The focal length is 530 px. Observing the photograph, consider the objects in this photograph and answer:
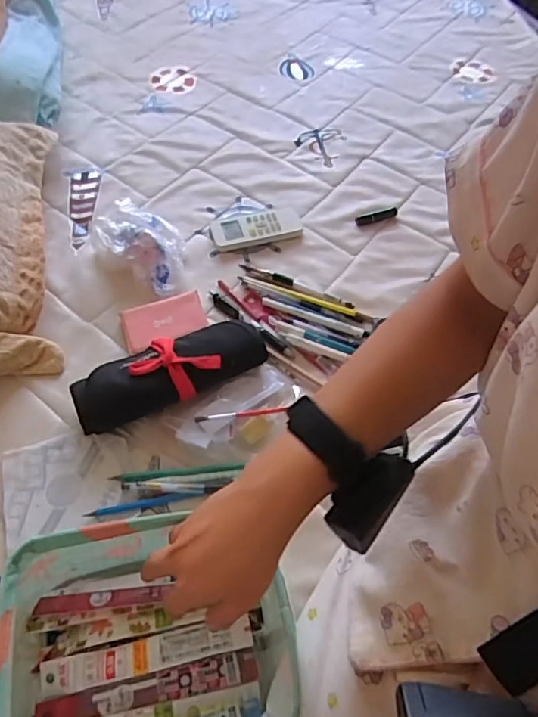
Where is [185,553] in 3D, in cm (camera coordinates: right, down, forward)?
(-5.7, 13.2, 37.8)

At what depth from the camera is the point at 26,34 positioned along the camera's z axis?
2.920 ft

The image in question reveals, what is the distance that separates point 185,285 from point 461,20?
1016mm

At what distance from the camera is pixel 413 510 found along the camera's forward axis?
425 millimetres

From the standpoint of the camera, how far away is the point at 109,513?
536mm

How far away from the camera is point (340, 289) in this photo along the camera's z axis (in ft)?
2.305

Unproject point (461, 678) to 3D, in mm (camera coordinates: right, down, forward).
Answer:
(127, 208, 365)

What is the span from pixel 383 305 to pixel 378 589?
381mm

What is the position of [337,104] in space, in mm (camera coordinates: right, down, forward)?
(127, -475, 948)

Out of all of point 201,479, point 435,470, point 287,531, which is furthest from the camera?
point 201,479

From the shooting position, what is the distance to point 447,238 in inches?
29.93

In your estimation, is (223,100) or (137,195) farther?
(223,100)

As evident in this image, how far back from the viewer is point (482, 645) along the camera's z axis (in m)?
0.368

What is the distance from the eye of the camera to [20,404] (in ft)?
1.989

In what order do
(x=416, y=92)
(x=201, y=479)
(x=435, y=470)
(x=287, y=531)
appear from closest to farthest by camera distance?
(x=287, y=531) < (x=435, y=470) < (x=201, y=479) < (x=416, y=92)

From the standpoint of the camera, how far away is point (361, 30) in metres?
1.106

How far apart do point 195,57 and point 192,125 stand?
0.760 feet

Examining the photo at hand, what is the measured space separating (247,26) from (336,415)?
1.051 meters

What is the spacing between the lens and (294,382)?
628 mm

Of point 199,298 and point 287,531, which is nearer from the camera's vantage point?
point 287,531

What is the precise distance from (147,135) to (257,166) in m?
0.200

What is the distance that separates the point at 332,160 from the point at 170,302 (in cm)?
40.2
